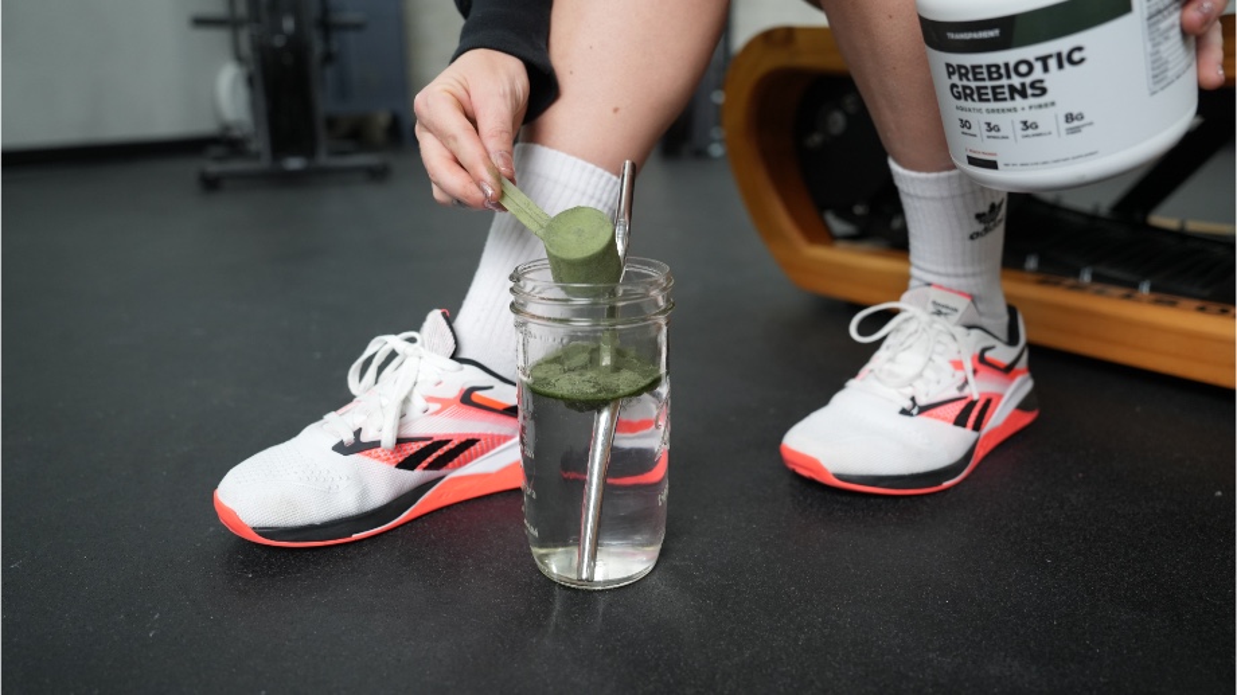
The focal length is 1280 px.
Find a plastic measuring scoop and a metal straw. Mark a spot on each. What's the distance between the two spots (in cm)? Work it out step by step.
Plastic measuring scoop: pixel (570, 239), depth ~ 62.9 cm
Metal straw: pixel (604, 414), depth ~ 66.0 cm
Difference across the image ~ 8.9 cm
Depth difference = 66.0 - 62.9 = 3.1 cm
Distance = sqrt(difference across the image**2 + depth difference**2) = sqrt(8.9**2 + 3.1**2) = 9.4 cm
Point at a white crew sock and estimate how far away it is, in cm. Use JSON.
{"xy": [523, 248], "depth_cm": 79.4}
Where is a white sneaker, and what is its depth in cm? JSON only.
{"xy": [382, 448], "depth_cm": 77.6}
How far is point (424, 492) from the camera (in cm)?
79.9
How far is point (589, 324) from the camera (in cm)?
65.3
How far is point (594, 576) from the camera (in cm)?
71.3
